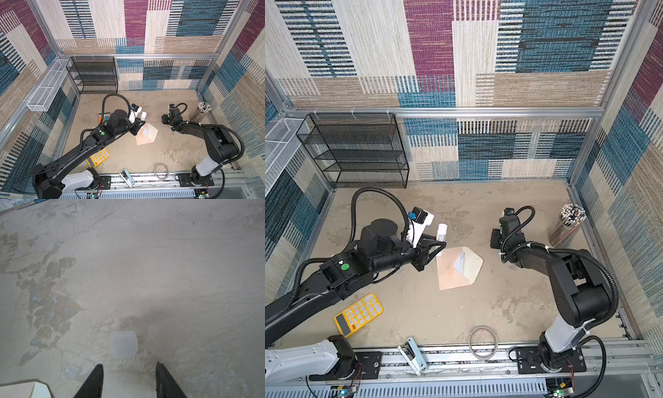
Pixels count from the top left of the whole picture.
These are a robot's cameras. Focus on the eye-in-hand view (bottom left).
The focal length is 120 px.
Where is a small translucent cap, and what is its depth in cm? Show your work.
Pixel: (123, 344)
Edges: (108, 346), (137, 342)
Apparent size = sqrt((137 - 108)^2 + (346 - 342)^2) = 29 px
True size ≈ 3.7 cm
Distance from the camera = focal length * true size / apparent size = 120 * 3.7 / 29 = 15.3 cm
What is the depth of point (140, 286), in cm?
16.5
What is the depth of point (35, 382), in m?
0.157
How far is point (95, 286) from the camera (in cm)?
18.1
